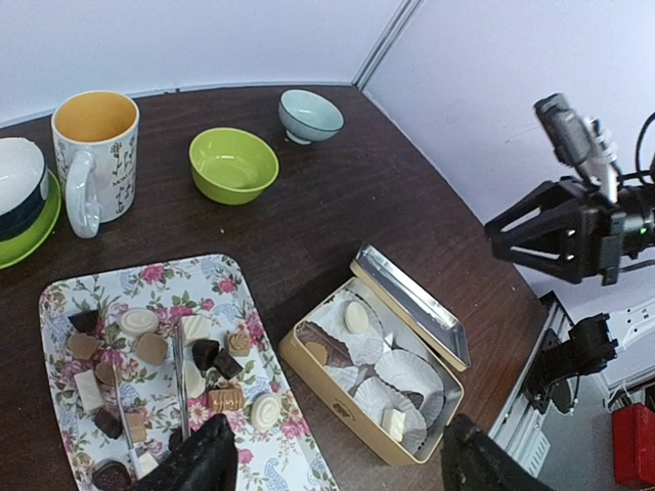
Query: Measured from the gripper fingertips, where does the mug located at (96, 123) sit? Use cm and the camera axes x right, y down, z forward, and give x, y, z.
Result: -25.1, -19.1, 18.8
